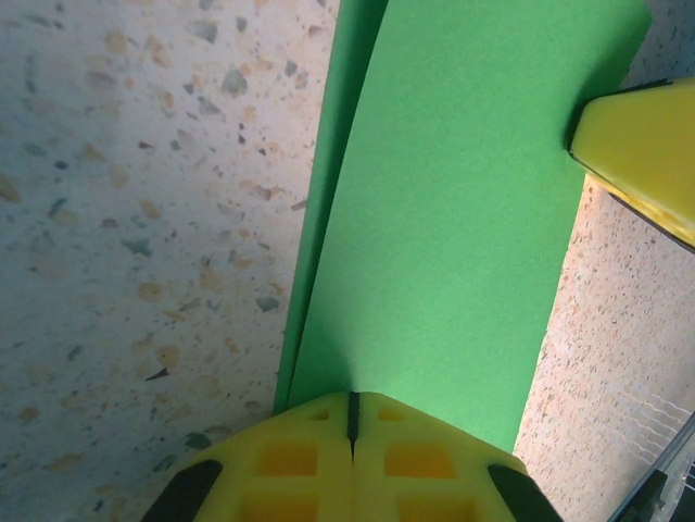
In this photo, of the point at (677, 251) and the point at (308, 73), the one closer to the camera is the point at (308, 73).
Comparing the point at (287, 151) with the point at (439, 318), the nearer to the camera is the point at (287, 151).
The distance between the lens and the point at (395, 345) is 97 mm.
